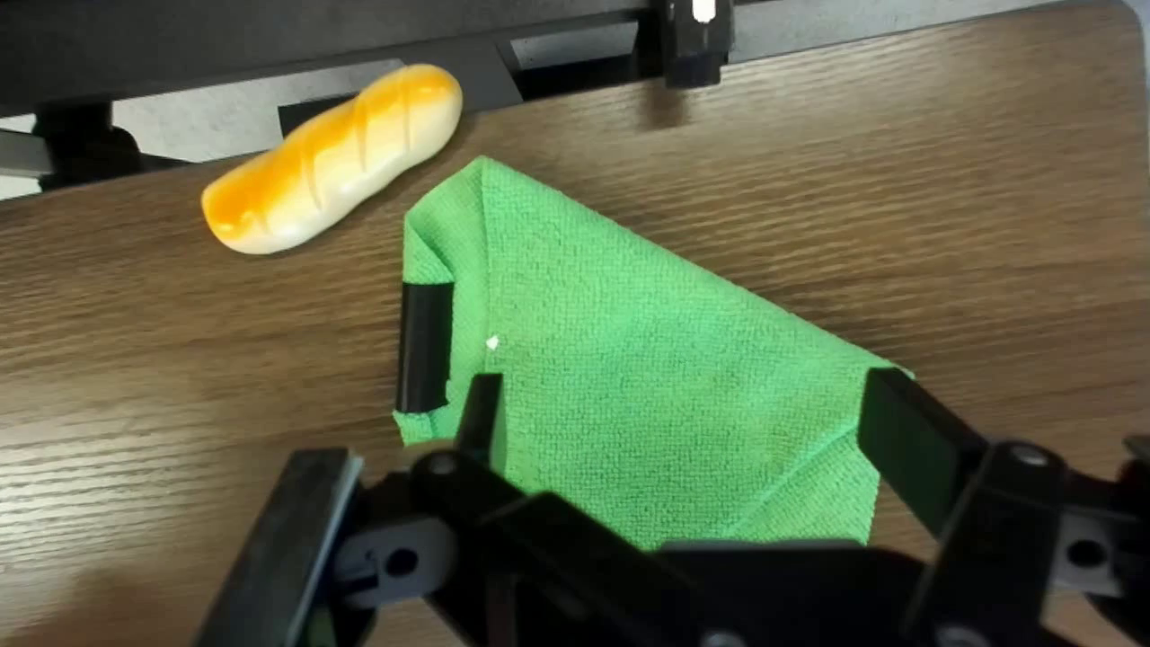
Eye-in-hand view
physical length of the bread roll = 10.5 centimeters.
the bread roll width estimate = 3.4 centimeters.
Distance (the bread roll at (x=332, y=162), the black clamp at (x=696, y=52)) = 13.1 centimeters.
